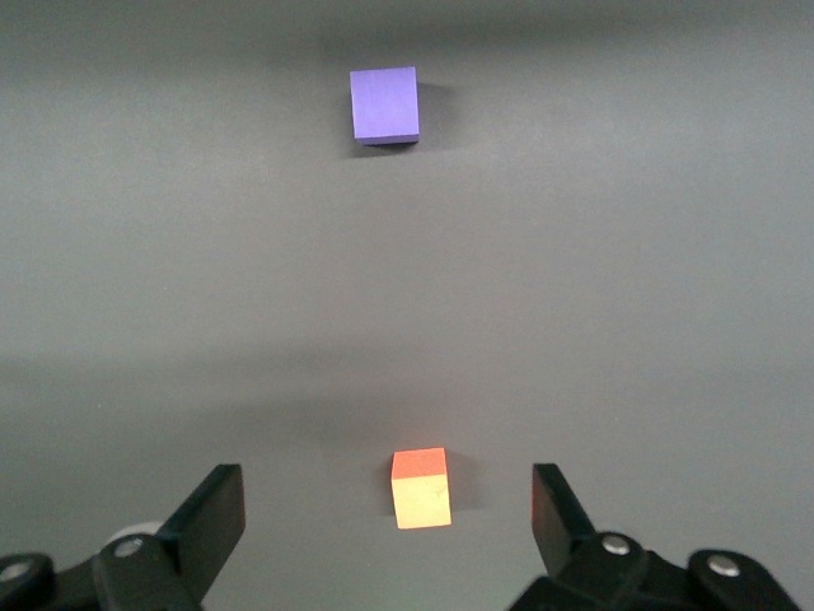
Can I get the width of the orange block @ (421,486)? approximately 6.3 cm
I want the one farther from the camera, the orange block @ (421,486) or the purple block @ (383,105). the orange block
